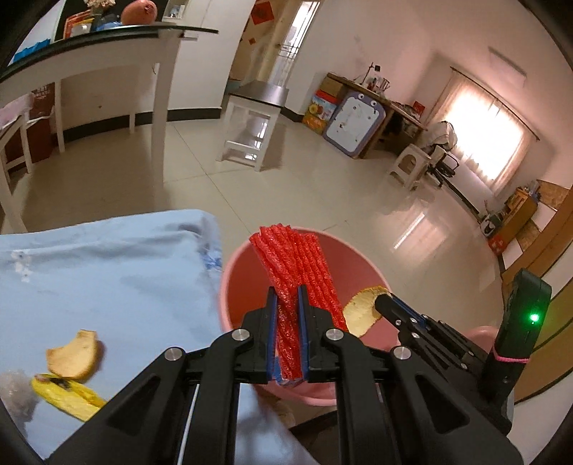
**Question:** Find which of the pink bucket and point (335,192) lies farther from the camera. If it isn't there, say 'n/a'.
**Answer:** point (335,192)

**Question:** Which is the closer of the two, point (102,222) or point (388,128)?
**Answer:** point (102,222)

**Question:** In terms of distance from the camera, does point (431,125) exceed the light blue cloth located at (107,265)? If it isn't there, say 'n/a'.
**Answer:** yes

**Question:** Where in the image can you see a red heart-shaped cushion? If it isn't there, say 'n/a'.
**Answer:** n/a

